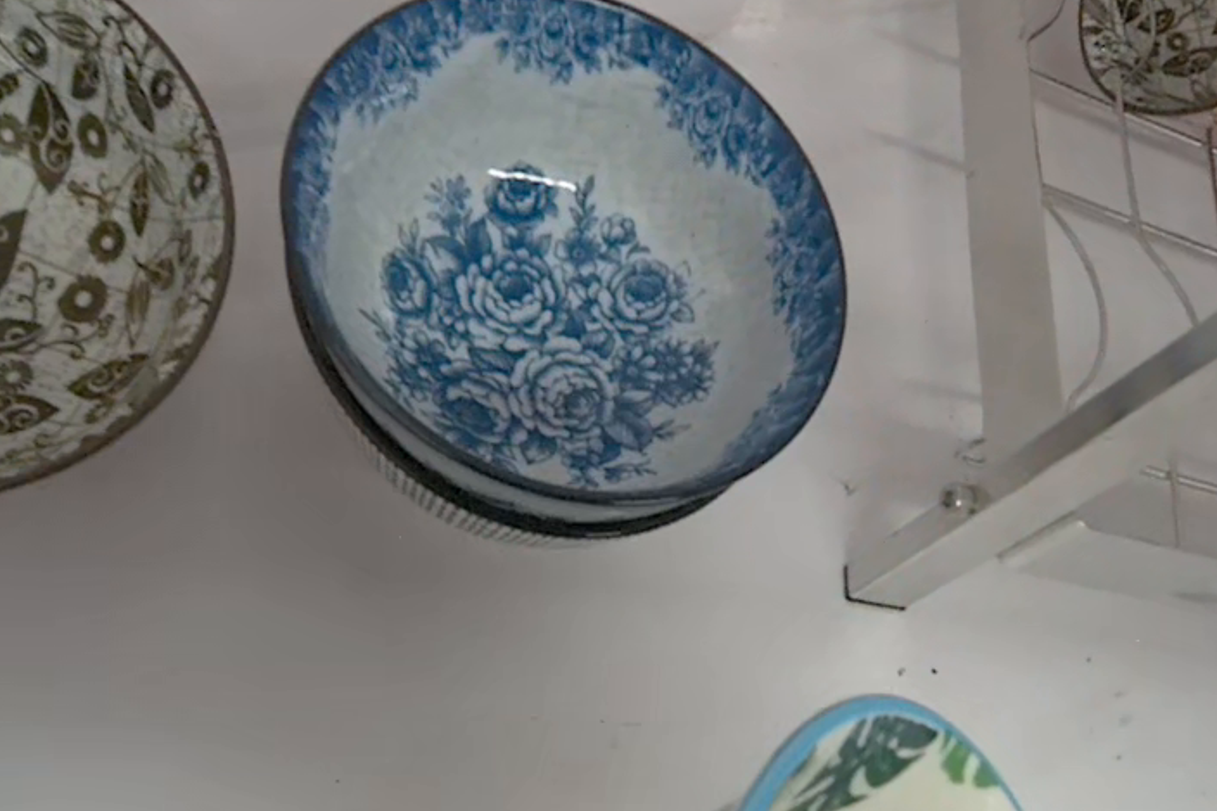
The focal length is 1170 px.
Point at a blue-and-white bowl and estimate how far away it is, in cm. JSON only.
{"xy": [564, 255], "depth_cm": 28.6}
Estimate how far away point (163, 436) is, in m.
0.266
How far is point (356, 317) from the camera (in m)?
0.246
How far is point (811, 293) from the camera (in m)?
0.257
